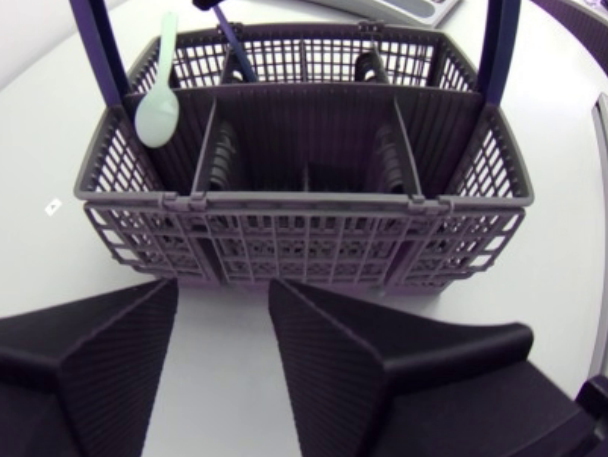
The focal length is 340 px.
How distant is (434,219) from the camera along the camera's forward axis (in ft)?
0.499

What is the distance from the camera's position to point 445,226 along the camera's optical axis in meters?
0.168

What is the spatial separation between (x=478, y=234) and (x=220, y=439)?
0.624ft

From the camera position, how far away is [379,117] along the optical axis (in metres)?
0.189

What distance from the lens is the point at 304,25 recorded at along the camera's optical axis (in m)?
0.217

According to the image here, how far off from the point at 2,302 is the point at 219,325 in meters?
0.208

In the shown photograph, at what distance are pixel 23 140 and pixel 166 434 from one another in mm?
395

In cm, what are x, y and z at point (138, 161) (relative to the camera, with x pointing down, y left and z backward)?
(-4.1, 10.1, -19.2)

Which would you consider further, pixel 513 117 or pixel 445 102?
pixel 513 117

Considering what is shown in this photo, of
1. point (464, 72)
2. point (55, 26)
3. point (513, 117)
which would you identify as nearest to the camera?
point (464, 72)

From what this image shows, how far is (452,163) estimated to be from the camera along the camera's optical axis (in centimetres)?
21.6

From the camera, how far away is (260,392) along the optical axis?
0.202 meters

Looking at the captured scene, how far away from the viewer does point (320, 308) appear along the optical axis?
0.243 ft

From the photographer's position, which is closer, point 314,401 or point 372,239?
point 314,401

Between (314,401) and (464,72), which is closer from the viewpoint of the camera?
(314,401)

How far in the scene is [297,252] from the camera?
182 mm

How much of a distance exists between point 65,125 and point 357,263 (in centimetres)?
37.5

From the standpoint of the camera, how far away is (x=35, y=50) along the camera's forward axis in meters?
0.430

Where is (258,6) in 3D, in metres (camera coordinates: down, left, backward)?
(-0.354, 0.056, -0.468)

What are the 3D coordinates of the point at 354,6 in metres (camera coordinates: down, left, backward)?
(-0.316, -0.091, -0.427)

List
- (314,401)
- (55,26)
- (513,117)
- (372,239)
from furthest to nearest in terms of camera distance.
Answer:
1. (55,26)
2. (513,117)
3. (372,239)
4. (314,401)

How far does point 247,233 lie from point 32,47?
2.038 ft

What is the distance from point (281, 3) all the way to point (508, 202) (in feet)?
1.618
